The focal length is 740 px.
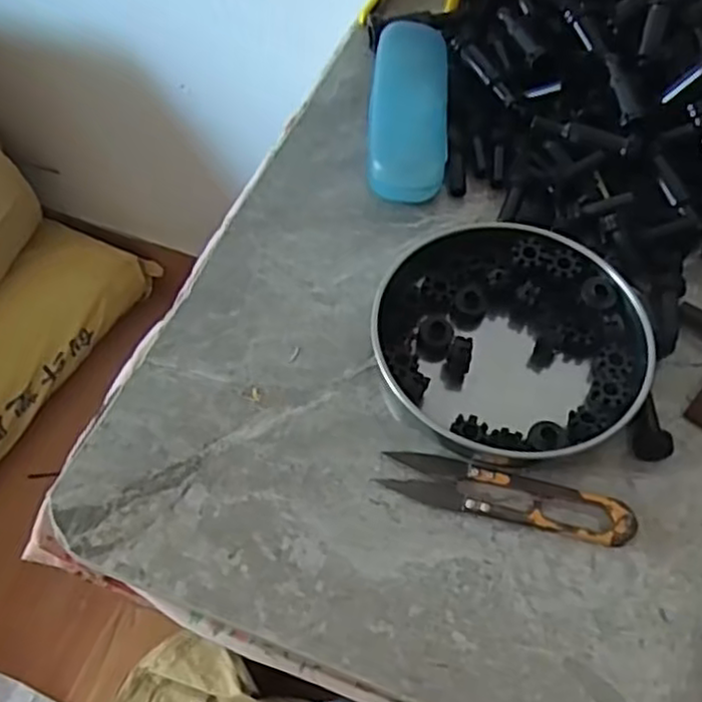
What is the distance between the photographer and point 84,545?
1.105 feet

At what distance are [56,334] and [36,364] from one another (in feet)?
0.192

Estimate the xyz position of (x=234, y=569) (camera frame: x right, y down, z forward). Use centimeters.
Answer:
(-5.3, 9.8, 33.3)

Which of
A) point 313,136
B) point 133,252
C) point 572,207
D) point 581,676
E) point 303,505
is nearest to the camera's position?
point 581,676

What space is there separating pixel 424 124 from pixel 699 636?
1.056 feet

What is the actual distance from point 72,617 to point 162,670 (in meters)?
0.165

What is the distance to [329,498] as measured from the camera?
0.353m

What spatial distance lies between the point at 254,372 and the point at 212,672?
753 mm

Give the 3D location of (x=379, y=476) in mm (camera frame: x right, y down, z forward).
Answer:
(14, 61, 358)

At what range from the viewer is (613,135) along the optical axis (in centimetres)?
45.4

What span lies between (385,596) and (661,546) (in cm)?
13.1

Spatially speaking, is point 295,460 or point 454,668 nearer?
point 454,668

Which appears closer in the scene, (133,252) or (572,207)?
(572,207)

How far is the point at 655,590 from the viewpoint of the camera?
33.4 centimetres

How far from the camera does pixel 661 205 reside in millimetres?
454

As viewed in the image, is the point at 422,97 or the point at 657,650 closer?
the point at 657,650

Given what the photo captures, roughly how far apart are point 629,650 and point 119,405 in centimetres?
26.5

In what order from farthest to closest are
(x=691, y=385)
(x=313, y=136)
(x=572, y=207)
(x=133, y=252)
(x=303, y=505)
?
1. (x=133, y=252)
2. (x=313, y=136)
3. (x=572, y=207)
4. (x=691, y=385)
5. (x=303, y=505)

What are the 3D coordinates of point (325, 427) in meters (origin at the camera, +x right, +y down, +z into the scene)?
(-0.013, 0.039, 0.372)

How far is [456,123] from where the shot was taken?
19.02 inches

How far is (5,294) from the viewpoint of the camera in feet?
3.784

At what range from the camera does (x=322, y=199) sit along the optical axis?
1.519ft

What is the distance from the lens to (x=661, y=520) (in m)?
0.350
